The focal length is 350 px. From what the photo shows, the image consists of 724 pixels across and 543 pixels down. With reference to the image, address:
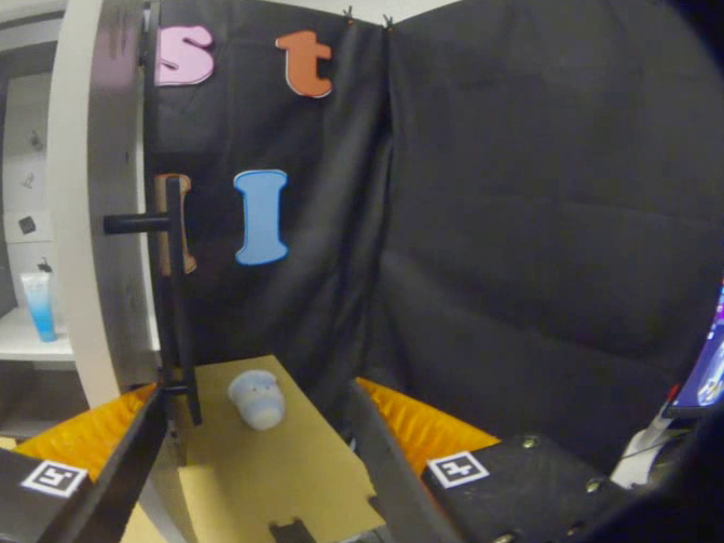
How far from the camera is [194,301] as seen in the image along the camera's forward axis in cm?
89.1

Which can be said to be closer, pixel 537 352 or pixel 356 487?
pixel 356 487

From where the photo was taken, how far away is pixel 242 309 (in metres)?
0.98

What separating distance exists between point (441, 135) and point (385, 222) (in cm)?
37.9

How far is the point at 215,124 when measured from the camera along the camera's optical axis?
31.34 inches

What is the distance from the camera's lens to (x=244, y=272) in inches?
37.44

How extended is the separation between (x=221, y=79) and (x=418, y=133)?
0.61m

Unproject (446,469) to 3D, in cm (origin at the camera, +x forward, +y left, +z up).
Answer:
(8.2, -2.8, -6.1)

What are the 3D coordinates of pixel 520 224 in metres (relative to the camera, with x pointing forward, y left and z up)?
(0.834, -0.413, 0.126)

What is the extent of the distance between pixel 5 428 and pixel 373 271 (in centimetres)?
113.6

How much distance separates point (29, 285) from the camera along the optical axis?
360 millimetres

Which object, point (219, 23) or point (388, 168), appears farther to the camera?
point (388, 168)

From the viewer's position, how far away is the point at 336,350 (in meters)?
1.21

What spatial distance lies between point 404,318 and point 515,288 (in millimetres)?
405

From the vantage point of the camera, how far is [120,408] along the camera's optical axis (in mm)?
103

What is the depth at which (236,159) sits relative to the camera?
854 mm
